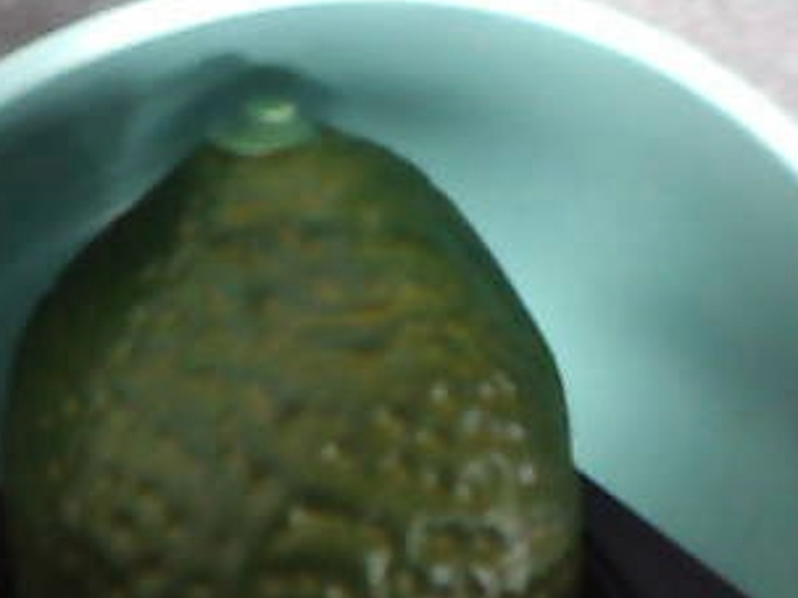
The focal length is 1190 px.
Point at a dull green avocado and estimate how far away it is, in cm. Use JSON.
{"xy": [293, 483], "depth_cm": 8.0}
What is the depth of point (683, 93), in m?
0.110
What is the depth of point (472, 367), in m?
0.087
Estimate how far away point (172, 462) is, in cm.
8.1
